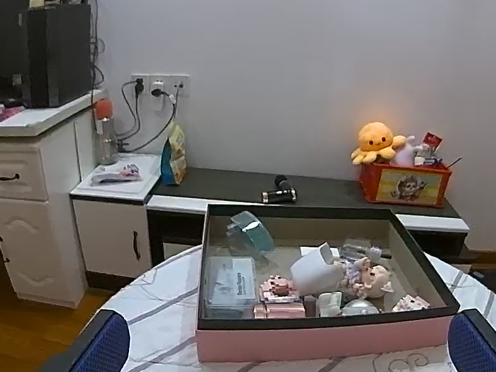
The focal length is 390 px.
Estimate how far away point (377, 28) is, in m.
1.378
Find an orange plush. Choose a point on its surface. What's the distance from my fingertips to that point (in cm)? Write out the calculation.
Where the fingertips would meet: pixel (284, 301), depth ≈ 13.1 cm
Orange plush: pixel (376, 140), depth ≈ 139.7 cm
Ahead = object depth − fingertip depth = 139.7 − 13.1 = 126.6 cm
Right of the fingertips ≈ 33.8 cm
Down from the fingertips ≈ -25.9 cm
Total distance = √(ahead² + right² + down²) = √(126.6² + 33.8² + (-25.9)²) = 133.6 cm
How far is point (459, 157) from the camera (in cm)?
161.3
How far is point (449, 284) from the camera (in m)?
0.506
